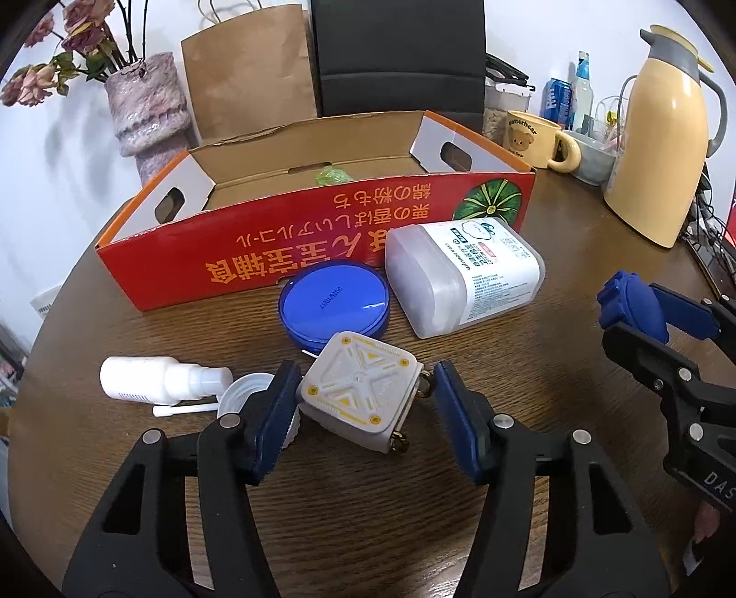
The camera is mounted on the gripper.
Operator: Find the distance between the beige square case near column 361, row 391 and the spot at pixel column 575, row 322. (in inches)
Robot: 6.2 in
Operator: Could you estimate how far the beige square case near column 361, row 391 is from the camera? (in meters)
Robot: 0.104 m
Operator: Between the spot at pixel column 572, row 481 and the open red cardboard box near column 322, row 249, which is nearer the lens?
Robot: the spot at pixel column 572, row 481
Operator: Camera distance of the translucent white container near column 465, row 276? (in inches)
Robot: 5.2 in
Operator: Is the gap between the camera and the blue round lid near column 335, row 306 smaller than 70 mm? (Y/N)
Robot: N
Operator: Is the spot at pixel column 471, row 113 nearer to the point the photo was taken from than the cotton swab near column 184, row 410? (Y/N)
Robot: N
